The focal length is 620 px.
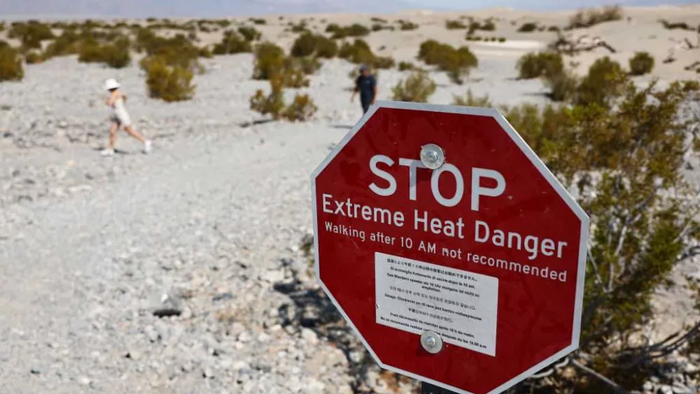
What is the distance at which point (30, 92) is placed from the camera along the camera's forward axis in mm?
15109

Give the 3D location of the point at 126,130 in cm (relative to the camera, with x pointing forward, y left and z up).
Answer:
(1033, 373, 111)

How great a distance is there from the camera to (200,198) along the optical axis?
7387 millimetres

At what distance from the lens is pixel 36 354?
4.02 metres

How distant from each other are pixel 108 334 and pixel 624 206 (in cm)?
351

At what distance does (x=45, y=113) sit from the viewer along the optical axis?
40.0ft

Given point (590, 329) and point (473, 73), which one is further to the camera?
point (473, 73)

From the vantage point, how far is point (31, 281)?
5.20 meters

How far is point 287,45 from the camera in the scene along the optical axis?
32.8 m

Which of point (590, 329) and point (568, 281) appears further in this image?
point (590, 329)

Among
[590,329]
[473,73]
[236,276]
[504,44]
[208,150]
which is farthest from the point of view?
[504,44]

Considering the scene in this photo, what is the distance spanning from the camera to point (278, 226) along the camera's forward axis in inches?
243

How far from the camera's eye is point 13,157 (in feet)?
31.1

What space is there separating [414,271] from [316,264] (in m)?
0.32

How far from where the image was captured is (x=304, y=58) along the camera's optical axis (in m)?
22.9

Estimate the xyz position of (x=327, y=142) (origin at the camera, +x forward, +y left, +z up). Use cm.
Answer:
(1020, 37, 90)

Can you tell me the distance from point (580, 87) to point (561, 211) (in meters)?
15.8

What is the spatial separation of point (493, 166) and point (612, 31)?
40.7 meters

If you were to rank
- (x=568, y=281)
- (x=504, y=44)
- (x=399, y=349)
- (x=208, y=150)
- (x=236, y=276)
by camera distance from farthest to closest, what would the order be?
(x=504, y=44), (x=208, y=150), (x=236, y=276), (x=399, y=349), (x=568, y=281)

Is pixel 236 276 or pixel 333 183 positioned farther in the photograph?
pixel 236 276

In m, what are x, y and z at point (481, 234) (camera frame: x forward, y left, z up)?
(1.42, -0.30, -0.09)

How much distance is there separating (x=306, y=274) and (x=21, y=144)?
7265 millimetres

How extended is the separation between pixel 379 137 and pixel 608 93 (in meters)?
10.8
